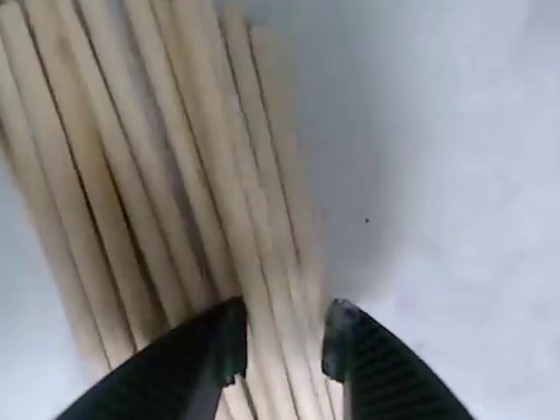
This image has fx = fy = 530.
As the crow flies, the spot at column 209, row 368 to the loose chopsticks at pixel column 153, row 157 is 0.046 meters.
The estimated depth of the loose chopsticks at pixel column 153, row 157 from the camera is 0.116 meters.
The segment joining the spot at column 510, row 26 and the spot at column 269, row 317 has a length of 0.088 meters.
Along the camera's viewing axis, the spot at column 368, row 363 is 0.105 meters out.
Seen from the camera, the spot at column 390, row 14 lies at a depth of 0.120 meters.
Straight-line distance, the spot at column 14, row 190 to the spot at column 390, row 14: 0.091 meters.
